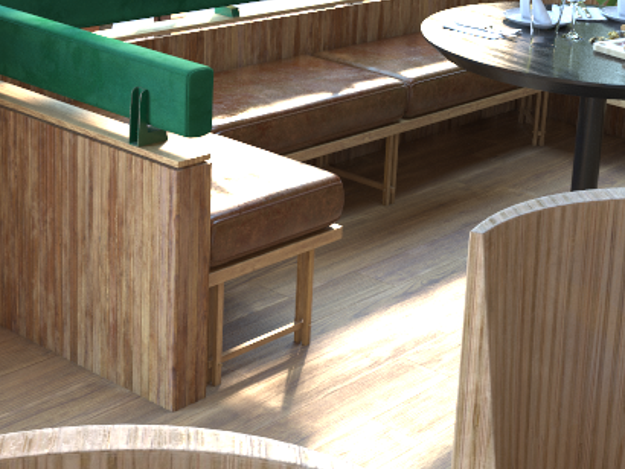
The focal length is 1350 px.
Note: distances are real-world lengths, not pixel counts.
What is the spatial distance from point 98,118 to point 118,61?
24 cm

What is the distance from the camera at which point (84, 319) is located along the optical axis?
3.56 meters

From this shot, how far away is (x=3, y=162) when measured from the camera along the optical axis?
3.64m

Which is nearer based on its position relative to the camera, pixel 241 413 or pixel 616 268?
pixel 616 268

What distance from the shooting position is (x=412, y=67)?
474 centimetres

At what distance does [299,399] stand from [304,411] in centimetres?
6

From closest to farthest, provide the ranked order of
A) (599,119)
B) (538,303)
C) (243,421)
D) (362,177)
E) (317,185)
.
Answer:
(538,303), (243,421), (317,185), (599,119), (362,177)

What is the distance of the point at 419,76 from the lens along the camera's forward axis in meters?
4.65

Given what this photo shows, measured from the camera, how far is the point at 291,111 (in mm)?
4213

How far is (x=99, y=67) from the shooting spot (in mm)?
3329

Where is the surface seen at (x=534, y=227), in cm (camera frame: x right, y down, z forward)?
(25, -1, 154)

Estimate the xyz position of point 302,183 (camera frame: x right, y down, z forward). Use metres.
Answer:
(-0.02, -0.13, 3.56)

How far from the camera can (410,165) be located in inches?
205

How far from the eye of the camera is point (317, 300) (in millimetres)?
4018

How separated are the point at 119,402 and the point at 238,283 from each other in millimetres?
771

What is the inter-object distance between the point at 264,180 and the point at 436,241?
1.07 meters

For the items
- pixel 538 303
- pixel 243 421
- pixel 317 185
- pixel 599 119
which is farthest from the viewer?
pixel 599 119

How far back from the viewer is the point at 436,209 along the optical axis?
4.77 m

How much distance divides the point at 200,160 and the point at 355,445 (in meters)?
0.76

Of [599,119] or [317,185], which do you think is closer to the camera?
[317,185]

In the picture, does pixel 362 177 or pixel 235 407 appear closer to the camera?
pixel 235 407

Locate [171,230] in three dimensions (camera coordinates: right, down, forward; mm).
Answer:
(-322, -13, 3238)

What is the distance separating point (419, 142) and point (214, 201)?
2.21m
